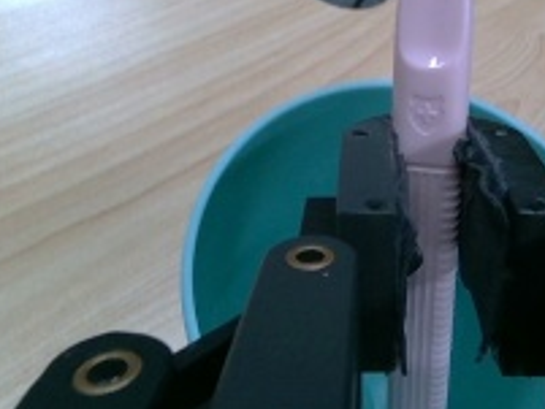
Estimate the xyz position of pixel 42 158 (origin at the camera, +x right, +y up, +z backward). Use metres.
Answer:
(-0.081, 0.017, -0.226)

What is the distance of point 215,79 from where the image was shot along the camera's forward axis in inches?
9.89

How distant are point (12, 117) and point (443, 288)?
0.618 ft

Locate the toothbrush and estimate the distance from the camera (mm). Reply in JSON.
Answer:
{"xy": [432, 39], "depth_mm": 88}

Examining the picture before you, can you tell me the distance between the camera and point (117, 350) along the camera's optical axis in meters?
0.068

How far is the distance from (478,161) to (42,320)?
0.510 feet

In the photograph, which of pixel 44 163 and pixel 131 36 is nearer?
pixel 44 163

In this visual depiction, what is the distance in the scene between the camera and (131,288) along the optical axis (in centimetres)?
20.5

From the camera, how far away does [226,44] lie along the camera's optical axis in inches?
10.29

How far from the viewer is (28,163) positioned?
0.736 feet

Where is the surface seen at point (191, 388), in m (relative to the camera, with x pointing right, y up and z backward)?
(-0.009, -0.021, -0.070)

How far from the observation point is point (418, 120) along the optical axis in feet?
0.305

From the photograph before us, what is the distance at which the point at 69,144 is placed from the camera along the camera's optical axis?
0.753ft

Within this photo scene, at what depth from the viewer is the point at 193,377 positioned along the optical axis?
0.232 feet

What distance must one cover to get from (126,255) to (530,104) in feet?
0.621

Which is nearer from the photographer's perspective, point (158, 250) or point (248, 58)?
point (158, 250)

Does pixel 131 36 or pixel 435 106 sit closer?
pixel 435 106
